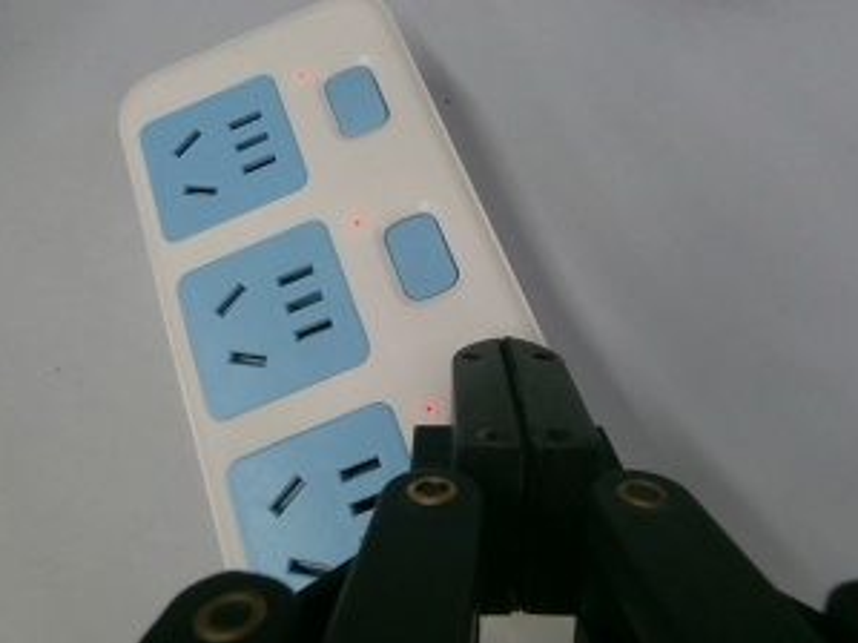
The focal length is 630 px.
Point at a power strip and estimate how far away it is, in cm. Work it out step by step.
Location: (331, 268)
Opposite edges: (176, 352), (487, 219)
Apparent size = sqrt((487 - 176)^2 + (352 - 219)^2) = 338 px
Physical size ≈ 6.9 cm
Depth = focal length * physical size / apparent size = 630 * 6.9 / 338 = 12.9 cm
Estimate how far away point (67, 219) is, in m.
0.178
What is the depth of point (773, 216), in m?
0.144
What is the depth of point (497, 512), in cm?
7.4
